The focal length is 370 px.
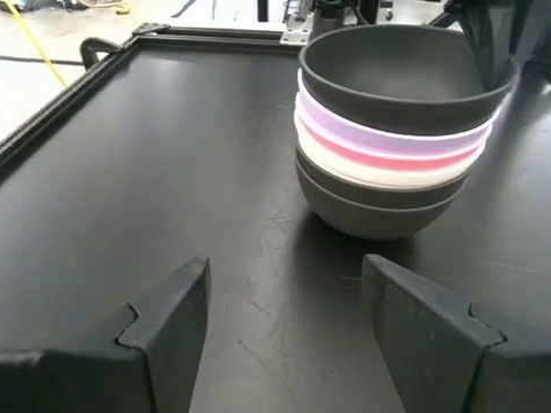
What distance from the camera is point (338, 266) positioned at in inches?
13.48

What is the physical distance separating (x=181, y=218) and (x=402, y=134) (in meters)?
0.24

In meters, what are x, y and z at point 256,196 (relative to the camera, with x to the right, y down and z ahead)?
(-0.021, -0.011, 0.410)

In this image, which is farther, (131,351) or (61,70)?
(61,70)

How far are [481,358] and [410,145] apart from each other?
0.667 feet

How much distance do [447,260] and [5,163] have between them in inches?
20.24

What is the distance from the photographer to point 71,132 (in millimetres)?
501

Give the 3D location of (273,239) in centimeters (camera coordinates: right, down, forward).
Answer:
(-0.2, 3.2, 36.5)

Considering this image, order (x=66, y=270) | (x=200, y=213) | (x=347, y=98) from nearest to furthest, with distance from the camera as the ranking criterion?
(x=347, y=98) < (x=66, y=270) < (x=200, y=213)

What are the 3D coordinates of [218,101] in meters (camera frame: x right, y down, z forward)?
(-0.088, -0.161, 0.568)

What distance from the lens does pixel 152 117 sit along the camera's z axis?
53.2cm

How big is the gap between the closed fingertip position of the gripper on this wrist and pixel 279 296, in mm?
215

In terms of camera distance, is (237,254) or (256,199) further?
(256,199)

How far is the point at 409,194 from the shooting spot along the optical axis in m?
0.28

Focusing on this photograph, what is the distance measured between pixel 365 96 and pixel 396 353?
0.18 metres

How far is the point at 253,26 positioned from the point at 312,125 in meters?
0.61

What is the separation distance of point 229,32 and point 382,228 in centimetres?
61.8

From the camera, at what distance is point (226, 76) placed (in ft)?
2.08

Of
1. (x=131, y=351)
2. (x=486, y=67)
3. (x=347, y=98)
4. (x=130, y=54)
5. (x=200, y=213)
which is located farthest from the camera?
(x=130, y=54)

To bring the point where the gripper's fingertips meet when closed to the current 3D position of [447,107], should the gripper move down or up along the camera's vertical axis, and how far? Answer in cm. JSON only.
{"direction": "up", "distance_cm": 8.0}

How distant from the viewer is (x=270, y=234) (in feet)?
1.21

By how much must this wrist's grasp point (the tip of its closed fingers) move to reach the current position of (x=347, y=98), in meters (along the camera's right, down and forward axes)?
(0.042, -0.089, 0.131)

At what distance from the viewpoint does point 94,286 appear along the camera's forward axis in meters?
0.32

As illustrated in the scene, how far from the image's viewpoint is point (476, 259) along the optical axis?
1.147 ft

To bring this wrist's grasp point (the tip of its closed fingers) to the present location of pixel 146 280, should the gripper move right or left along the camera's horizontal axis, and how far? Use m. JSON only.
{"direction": "left", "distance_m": 0.119}

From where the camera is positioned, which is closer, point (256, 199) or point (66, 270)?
point (66, 270)

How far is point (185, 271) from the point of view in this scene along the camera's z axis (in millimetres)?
91
